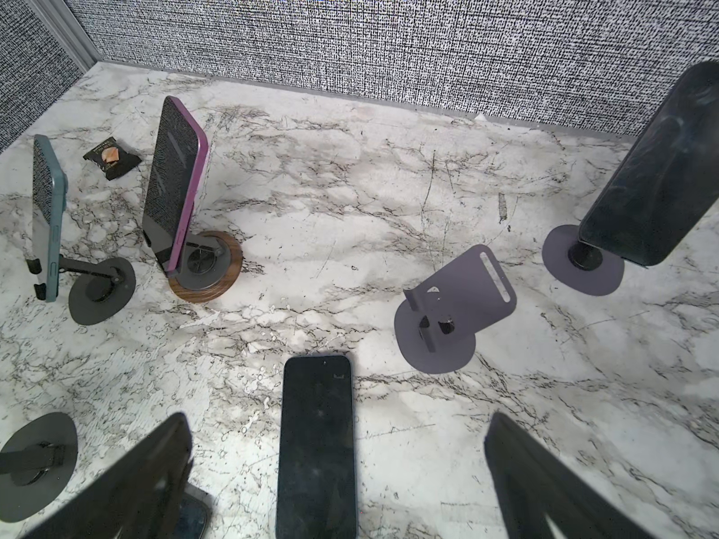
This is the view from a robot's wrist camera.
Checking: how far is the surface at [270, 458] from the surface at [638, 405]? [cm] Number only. 35.4
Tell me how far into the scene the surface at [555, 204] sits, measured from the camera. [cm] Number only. 41.1
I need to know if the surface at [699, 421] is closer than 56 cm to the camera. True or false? True.
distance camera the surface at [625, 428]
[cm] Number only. 29.8
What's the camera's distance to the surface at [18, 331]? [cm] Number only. 35.1
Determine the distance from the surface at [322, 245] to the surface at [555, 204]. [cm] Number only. 31.1
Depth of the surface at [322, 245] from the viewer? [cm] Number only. 39.5
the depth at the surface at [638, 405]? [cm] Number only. 30.6
